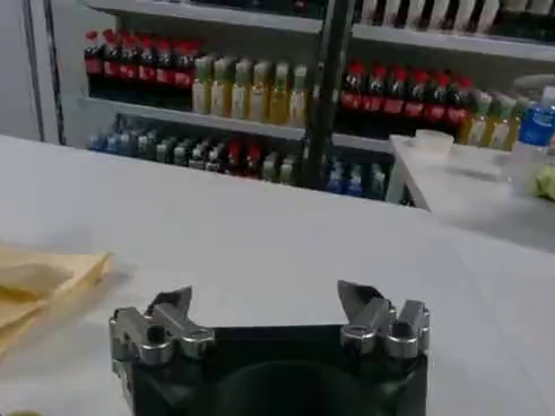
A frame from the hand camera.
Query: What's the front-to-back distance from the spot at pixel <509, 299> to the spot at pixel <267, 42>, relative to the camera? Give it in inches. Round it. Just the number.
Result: 45
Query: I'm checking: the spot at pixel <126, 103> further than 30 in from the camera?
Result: Yep.
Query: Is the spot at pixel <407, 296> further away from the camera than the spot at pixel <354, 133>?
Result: Nope.
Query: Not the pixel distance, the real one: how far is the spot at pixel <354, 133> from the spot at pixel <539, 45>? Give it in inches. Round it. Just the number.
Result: 24
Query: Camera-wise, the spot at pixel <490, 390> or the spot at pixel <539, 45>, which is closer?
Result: spot at pixel <490, 390>
